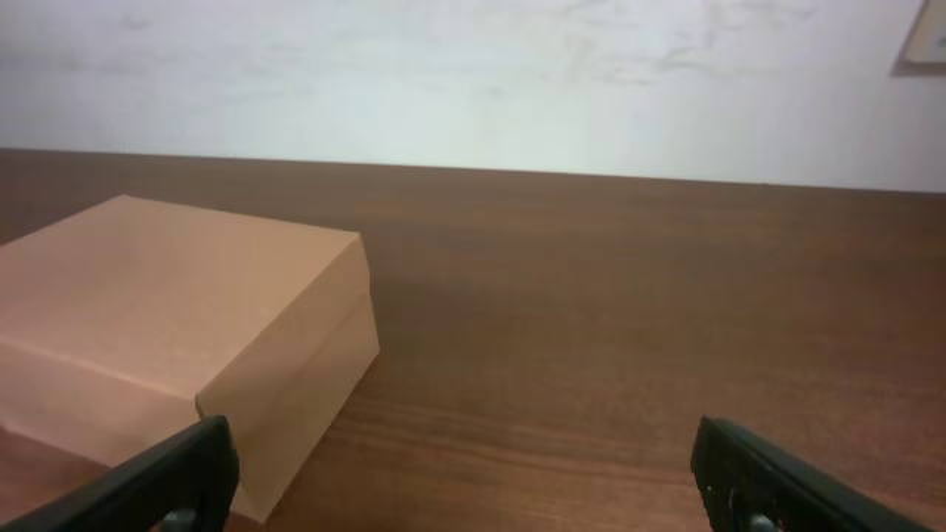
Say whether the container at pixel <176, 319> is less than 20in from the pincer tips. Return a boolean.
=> true
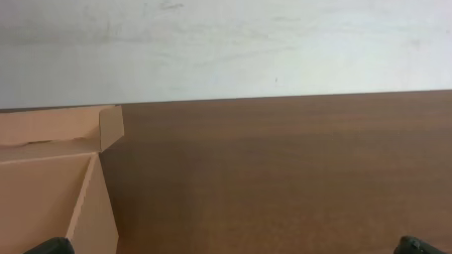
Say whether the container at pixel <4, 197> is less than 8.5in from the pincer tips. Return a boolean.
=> false
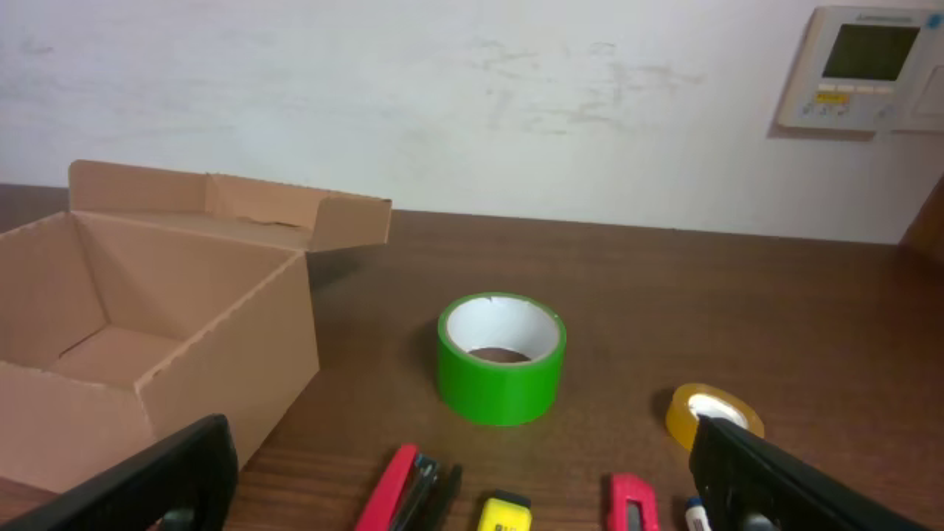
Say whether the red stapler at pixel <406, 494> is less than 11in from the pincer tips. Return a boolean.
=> true
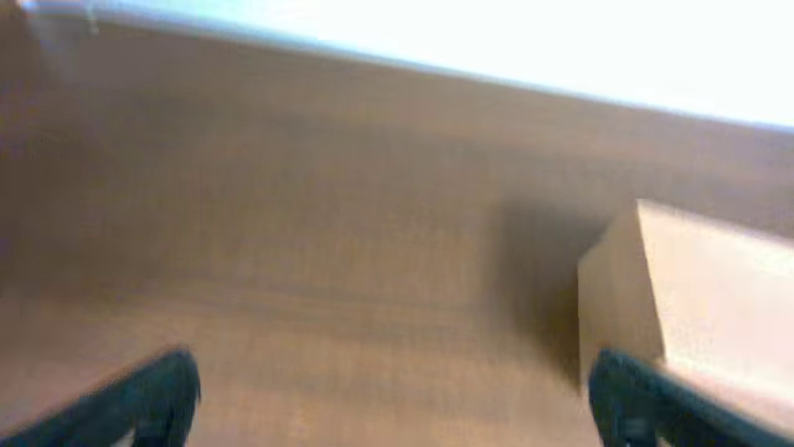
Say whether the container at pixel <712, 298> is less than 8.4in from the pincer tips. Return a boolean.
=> false
